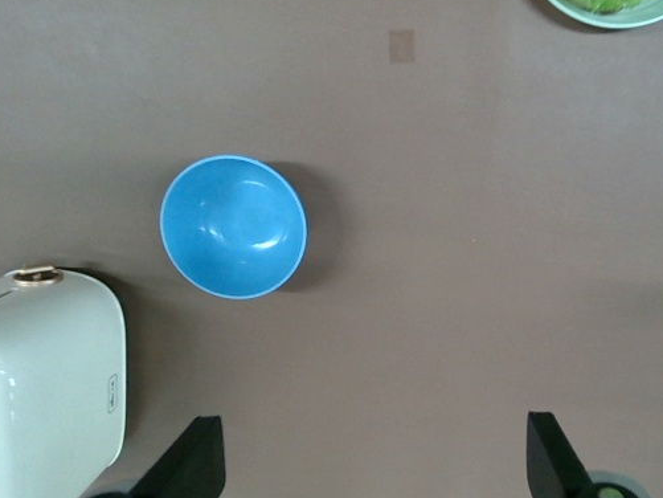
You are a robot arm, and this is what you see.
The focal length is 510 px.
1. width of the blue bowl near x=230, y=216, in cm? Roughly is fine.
About 13 cm.
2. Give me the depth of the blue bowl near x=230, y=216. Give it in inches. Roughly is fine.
About 20 in.
